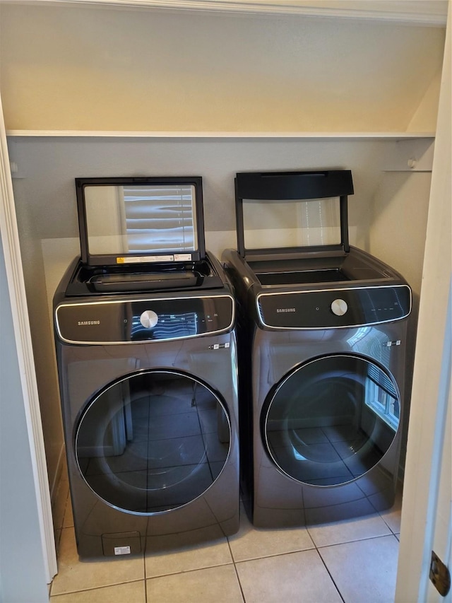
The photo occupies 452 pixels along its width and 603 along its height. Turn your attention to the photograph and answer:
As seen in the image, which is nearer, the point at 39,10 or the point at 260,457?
the point at 39,10

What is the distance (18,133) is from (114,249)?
58 centimetres

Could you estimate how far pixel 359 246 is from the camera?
7.11ft

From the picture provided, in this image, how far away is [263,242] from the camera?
2.02 m

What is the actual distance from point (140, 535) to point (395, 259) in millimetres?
1427

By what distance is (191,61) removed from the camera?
4.86 feet

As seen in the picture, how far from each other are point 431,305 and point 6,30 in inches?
53.3

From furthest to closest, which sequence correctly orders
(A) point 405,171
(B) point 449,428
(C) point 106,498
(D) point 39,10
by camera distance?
(A) point 405,171 > (C) point 106,498 > (D) point 39,10 > (B) point 449,428

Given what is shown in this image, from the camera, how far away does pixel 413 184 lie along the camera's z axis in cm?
178

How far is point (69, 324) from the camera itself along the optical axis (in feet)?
4.52

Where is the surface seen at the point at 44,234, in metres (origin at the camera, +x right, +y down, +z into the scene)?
(-0.74, -0.27, 1.91)

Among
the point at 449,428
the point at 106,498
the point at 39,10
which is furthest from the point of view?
the point at 106,498

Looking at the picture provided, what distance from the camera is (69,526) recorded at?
5.83ft

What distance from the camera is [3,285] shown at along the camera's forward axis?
1.22 m

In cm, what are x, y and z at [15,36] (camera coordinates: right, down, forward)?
(-59, -75, 133)

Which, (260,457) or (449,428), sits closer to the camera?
(449,428)

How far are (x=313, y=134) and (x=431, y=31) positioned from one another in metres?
0.47

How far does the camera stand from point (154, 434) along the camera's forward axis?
1.51 m

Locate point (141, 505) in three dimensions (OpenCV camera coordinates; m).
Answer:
(-0.28, 0.68, 1.57)

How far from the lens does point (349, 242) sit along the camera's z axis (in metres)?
2.15

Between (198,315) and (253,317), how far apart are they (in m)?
0.19

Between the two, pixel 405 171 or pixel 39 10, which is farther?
pixel 405 171

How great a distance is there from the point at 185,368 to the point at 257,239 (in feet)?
2.51
